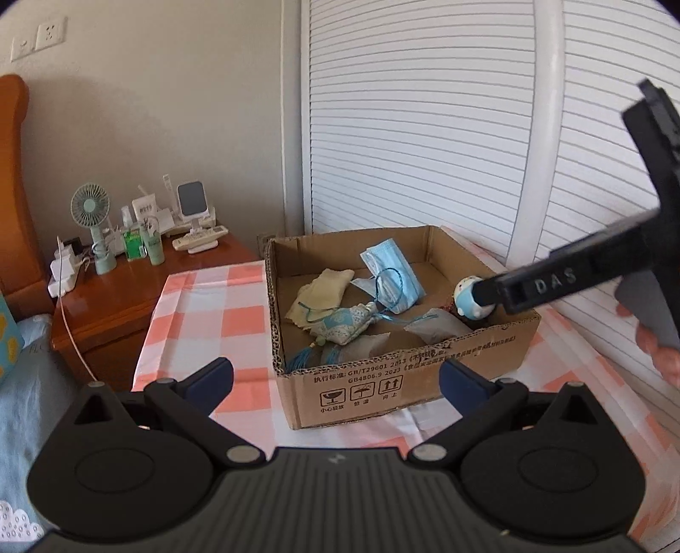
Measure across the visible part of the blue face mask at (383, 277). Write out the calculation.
Physical size ≈ 8.5 cm
Edges: (365, 250), (404, 310)
Apparent size = √((404 - 365)² + (310 - 250)²) = 72 px
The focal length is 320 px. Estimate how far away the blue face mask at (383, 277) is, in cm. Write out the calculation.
Depth = focal length × physical size / apparent size = 320 × 8.5 / 72 = 37.8 cm
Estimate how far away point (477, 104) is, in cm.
47.5
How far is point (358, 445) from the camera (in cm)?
24.8
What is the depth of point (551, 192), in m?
0.400
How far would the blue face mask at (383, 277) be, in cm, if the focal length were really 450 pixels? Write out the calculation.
Depth = focal length × physical size / apparent size = 450 × 8.5 / 72 = 53.1 cm
